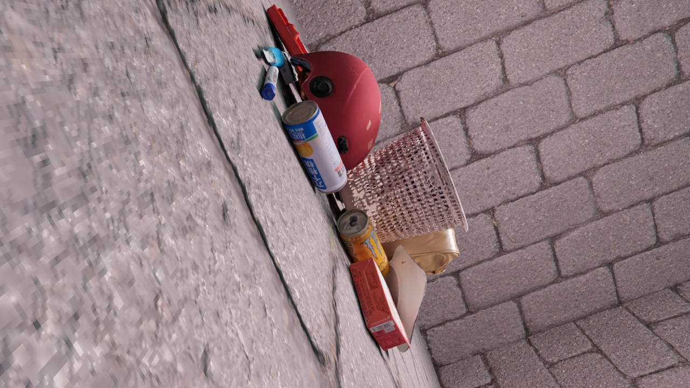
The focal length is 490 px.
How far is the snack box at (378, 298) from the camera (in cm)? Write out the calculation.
Edges: (365, 259), (401, 351)
Real size ≈ 15.9 cm
Size in the image = √((401 - 365)² + (351 - 259)²) = 99 px
Depth = focal length × real size / size in the image = 490 × 15.9 / 99 = 78.7 cm
